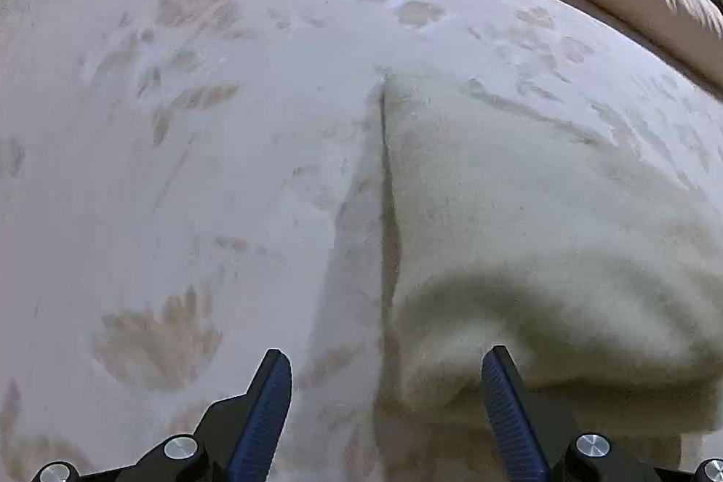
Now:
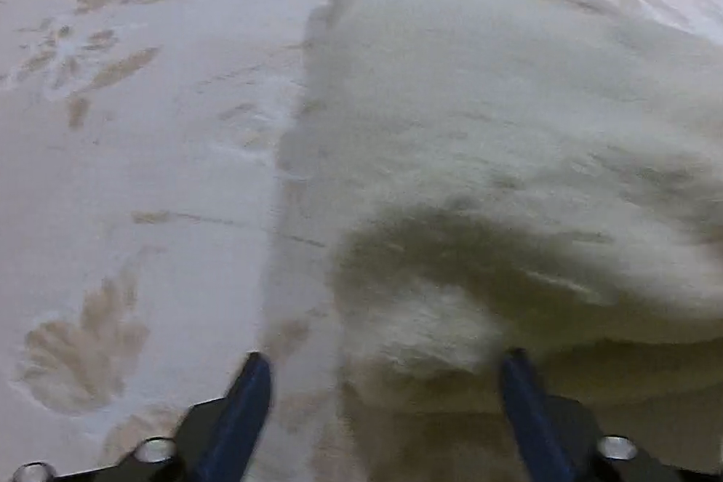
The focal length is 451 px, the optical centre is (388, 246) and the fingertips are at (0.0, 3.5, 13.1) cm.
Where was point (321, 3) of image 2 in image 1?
[378, 82]
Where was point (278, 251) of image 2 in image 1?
[334, 294]
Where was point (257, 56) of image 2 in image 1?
[324, 121]
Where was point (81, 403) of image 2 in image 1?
[153, 382]
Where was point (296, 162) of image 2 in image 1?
[353, 226]
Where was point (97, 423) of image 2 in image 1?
[164, 402]
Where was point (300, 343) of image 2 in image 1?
[342, 367]
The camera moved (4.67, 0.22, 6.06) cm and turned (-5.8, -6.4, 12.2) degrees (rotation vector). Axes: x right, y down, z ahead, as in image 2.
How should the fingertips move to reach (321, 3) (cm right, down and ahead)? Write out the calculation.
In image 1: (378, 82)
Lens distortion: too large to triangulate
Depth by eye ≈ 28.3 cm
Right of the camera ≈ -4.7 cm
Down from the camera ≈ -17.2 cm
From the fingertips = (right, down, depth) − fingertips = (-4.7, -17.2, 28.3) − (0.0, 3.5, 13.1) = (-4.7, -20.7, 15.2) cm
Between the fingers? no
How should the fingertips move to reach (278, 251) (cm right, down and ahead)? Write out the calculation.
In image 1: (334, 294)
Lens distortion: small
With the camera's turn undone = (334, 294) rotated by (5.8, 6.4, -12.2) degrees = (391, 253)
Shift in x = 391 − 278 = 113 px
Pixels from centre = 391 − 388 = 3 px
Depth = (focal length × move right − pixels from centre × move ahead) / shift = (451 × 4.67 − 3 × 6.06) / 113 = (2106.17 − 18.18) / 113 = 2087.99 / 113 = 18.5 cm
Right of the camera = (x − centre x) × depth / focal length = (278 − 388) × 18.5 / 451 = -4.5 cm
Down from the camera = (y − centre y) × depth / focal length = (251 − 246) × 18.5 / 451 = 0.2 cm
From the fingertips = (right, down, depth) − fingertips = (-4.5, 0.2, 18.5) − (0.0, 3.5, 13.1) = (-4.5, -3.3, 5.4) cm
Between the fingers? no
